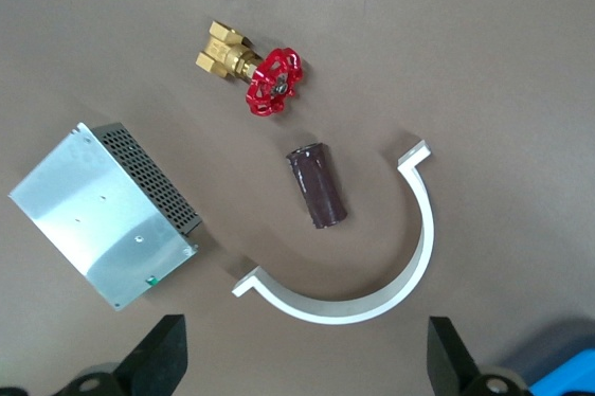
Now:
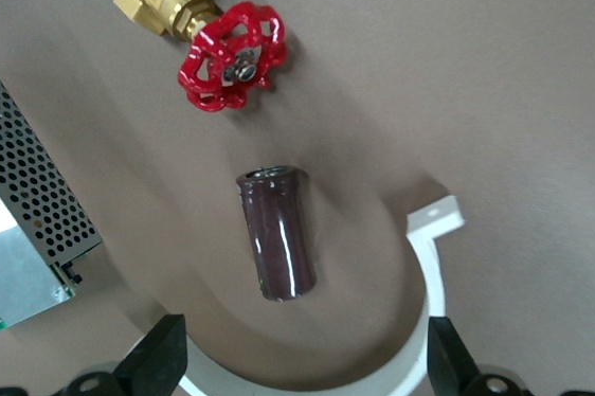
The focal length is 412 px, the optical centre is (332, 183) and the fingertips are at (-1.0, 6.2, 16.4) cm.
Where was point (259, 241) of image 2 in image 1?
[306, 191]
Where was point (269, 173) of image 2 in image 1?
[305, 148]
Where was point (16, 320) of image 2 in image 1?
[162, 275]
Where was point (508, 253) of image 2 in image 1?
[468, 171]
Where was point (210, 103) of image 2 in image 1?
[264, 111]
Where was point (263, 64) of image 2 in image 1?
[290, 81]
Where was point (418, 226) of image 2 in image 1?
[403, 161]
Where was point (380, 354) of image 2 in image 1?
[399, 260]
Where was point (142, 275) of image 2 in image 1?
[231, 239]
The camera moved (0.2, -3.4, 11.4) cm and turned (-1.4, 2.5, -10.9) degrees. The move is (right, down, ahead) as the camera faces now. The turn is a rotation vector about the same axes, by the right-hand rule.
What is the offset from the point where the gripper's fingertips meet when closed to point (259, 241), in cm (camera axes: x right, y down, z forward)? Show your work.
In image 1: (306, 191)
Lens distortion: small
With the camera's turn undone = (306, 191) rotated by (1.4, -2.5, 10.9) degrees = (288, 174)
Shift in y = 174 - 241 = -67 px
Pixels from centre = 174 - 183 = -9 px
Depth = (focal length * move down - pixels from centre * move ahead) / shift = (412 * (-3.4) - (-9) * 11.4) / (-67) = (-1400.8 - (-102.6)) / (-67) = -1298.2 / (-67) = 19.4 cm
Right of the camera = (x - centre x) * depth / focal length = (259 - 332) * 19.4 / 412 = -3.4 cm
Down from the camera = (y - centre y) * depth / focal length = (241 - 183) * 19.4 / 412 = 2.7 cm
From the fingertips = (right, down, depth) - fingertips = (-3.4, 2.7, 19.4) - (-1.0, 6.2, 16.4) = (-2.4, -3.5, 3.0) cm
Would closing now pinch that exact spot? no
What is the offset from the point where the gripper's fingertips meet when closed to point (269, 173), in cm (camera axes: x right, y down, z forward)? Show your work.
In image 1: (305, 148)
Lens distortion: small
With the camera's turn undone = (305, 148) rotated by (1.4, -2.5, 10.9) degrees = (295, 132)
Shift in y = 132 - 173 = -41 px
Pixels from centre = 132 - 183 = -51 px
Depth = (focal length * move down - pixels from centre * move ahead) / shift = (412 * (-3.4) - (-51) * 11.4) / (-41) = (-1400.8 - (-581.4)) / (-41) = -819.4 / (-41) = 20.0 cm
Right of the camera = (x - centre x) * depth / focal length = (269 - 332) * 20.0 / 412 = -3.1 cm
Down from the camera = (y - centre y) * depth / focal length = (173 - 183) * 20.0 / 412 = -0.5 cm
From the fingertips = (right, down, depth) - fingertips = (-3.1, -0.5, 20.0) - (-1.0, 6.2, 16.4) = (-2.1, -6.7, 3.6) cm
Would closing now pinch that exact spot? no
